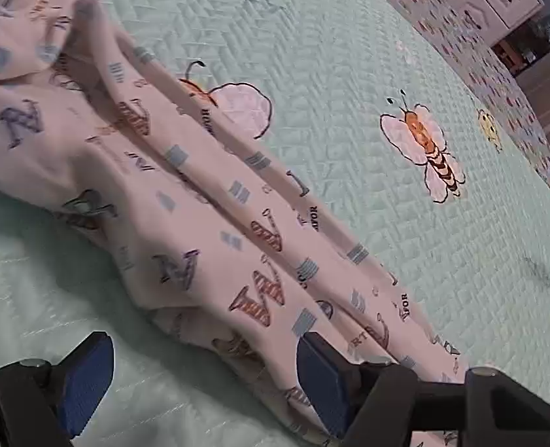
What's the extra depth of the point at [57, 30] beyond the point at [384, 394] in mm?
Answer: 110 mm
How far back from the lens is the pants at [108, 166] in mm?
Answer: 160 mm
For this image, determine the depth of the point at [80, 266]. (in mm)
Answer: 186 mm
How much further from the lens than the point at [141, 330] is the point at [270, 16] in mm?
Answer: 237 mm
How much distance lies between the point at [57, 30] and the pants at [108, 166], point to point in mm?
Answer: 93 mm
Estimate depth: the point at [42, 319]. (in mm)
Answer: 164 mm
Judging from the image, how far is the point at [384, 394] from the point at [270, 16] in mm?
Answer: 410 mm
Depth estimate for the point at [301, 214], please. (in mm)
Answer: 293 mm
